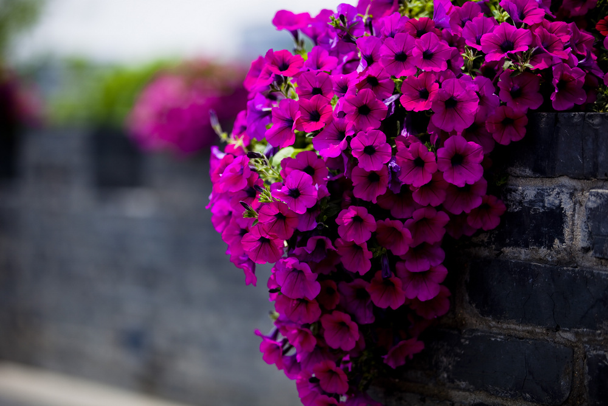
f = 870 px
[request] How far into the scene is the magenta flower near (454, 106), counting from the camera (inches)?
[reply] 42.1
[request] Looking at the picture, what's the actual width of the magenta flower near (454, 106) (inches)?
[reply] 2.5
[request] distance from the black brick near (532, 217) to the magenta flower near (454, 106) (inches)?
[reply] 6.7
